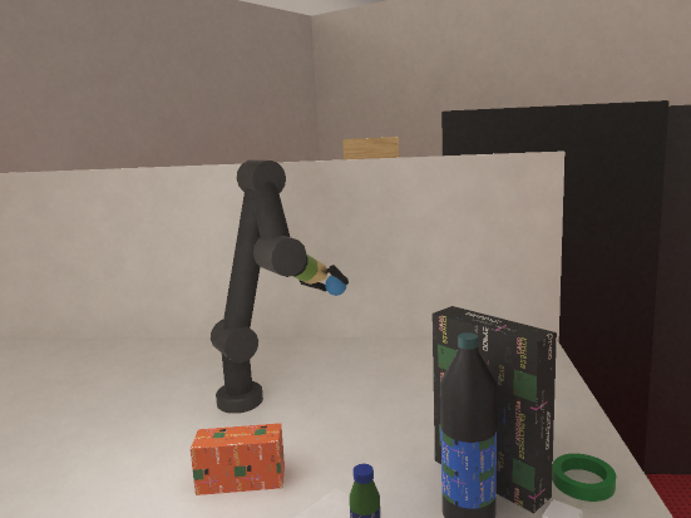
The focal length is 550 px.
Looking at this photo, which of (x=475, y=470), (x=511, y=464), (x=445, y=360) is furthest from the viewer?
(x=445, y=360)

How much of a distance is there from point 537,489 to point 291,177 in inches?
42.17

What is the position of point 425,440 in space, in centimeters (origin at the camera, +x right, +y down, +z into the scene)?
(16.6, 37.5, 114.3)

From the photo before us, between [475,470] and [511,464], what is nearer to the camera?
[475,470]

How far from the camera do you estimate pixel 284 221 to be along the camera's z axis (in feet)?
3.991

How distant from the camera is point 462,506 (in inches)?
34.62

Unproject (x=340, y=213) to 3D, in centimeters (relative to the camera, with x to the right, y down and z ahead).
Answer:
(-1.5, -13.5, 164.6)

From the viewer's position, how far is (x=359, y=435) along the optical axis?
117.6cm

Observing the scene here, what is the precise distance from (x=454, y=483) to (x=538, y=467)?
14.6 centimetres

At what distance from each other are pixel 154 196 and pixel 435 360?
108.9 cm

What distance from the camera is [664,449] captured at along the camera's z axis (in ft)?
7.470

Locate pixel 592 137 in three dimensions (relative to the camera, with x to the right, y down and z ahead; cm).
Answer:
(91.0, -44.8, 199.9)

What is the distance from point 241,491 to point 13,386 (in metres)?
0.864

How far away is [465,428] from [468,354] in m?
0.113

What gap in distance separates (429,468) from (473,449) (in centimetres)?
22.7

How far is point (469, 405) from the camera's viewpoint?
0.836m

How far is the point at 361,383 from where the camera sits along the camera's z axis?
1418mm

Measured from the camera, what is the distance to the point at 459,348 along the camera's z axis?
0.856 meters

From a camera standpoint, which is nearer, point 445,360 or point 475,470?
point 475,470

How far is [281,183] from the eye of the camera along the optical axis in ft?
4.151

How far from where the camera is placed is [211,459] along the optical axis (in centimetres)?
100.0

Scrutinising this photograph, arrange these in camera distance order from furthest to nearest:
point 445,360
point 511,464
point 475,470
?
1. point 445,360
2. point 511,464
3. point 475,470
